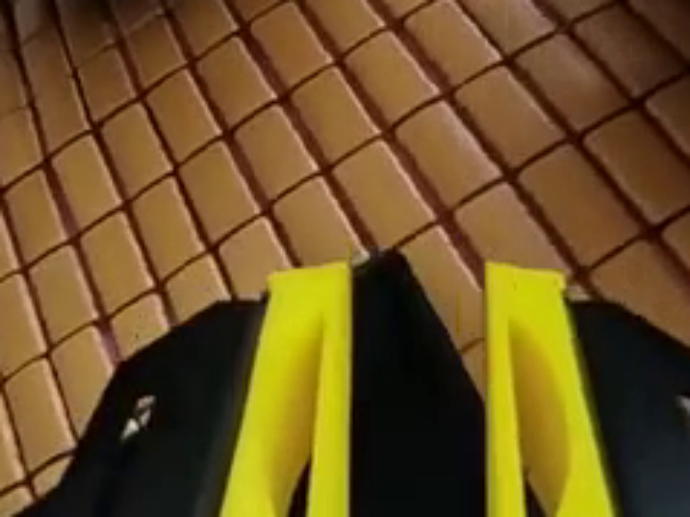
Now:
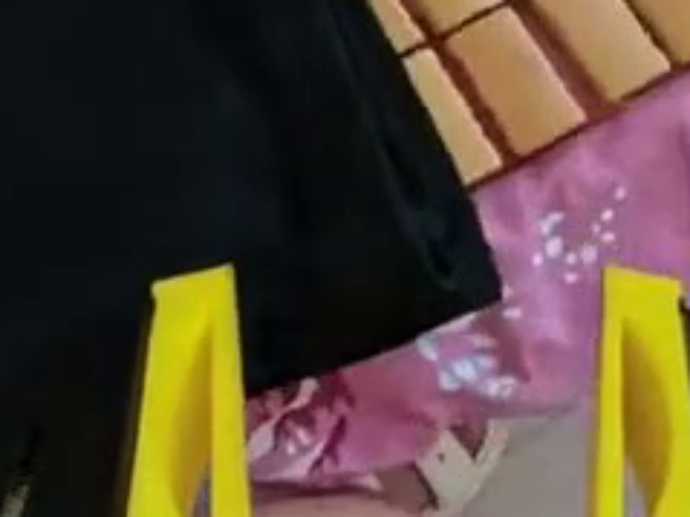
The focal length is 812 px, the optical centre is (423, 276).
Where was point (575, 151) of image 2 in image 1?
out of view
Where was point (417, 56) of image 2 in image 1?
out of view
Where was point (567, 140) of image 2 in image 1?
out of view
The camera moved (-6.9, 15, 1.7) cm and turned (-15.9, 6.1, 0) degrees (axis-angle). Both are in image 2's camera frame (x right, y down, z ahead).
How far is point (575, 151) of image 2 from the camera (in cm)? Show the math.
In image 1: out of view, so can't triangulate
Estimated depth ≈ 22.2 cm
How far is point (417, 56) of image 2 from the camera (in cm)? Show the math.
In image 1: out of view, so can't triangulate
Estimated depth ≈ 22.7 cm
